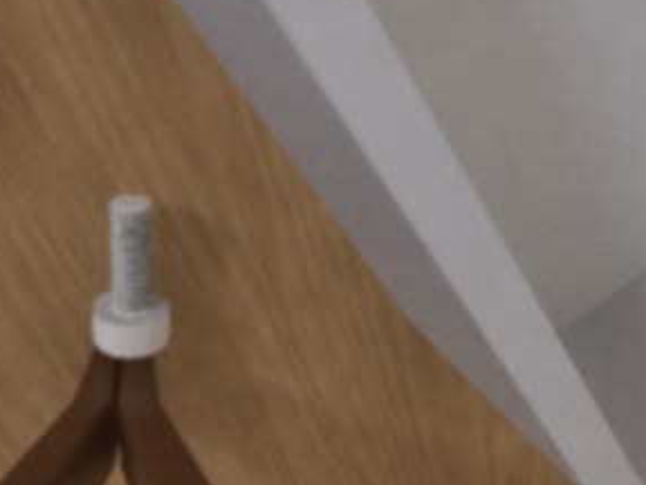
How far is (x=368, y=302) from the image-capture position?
14.6cm

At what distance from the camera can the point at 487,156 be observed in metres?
0.14

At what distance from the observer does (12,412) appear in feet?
0.39

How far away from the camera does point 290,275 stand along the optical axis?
0.13 m

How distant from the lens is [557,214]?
0.15 m

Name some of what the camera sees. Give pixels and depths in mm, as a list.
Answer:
- bolt (131,304): 107 mm

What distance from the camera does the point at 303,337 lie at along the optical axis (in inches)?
5.61

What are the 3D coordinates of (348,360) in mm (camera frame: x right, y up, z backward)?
(5, -29, -151)

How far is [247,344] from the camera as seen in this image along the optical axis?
0.449 feet

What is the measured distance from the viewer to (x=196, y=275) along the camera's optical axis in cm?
12.4
